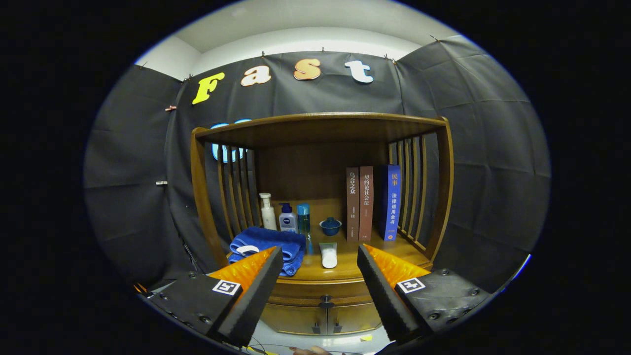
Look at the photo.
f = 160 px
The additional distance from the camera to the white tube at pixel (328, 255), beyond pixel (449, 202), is 10.3 centimetres.
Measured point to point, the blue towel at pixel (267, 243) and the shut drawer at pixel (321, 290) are 18.9 centimetres apart.
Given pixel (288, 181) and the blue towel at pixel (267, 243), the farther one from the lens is pixel (288, 181).
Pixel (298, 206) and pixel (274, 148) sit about 29.0 centimetres from each other.
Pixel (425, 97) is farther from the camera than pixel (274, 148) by 16.3 centimetres.
